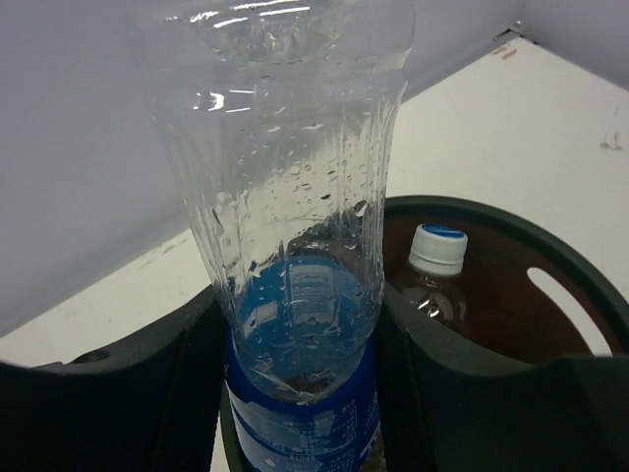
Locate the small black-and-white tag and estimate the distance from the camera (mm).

not in frame

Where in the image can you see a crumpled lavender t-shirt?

not in the image

please estimate depth for the spot at pixel (x=35, y=70)
Answer in mm. Just the number.

378

Say the depth of the spot at pixel (x=532, y=156). Answer in mm. Just the number.

513

Is the separation between the white-capped bottle and the camera under 100 millimeters? Answer yes or no.

no

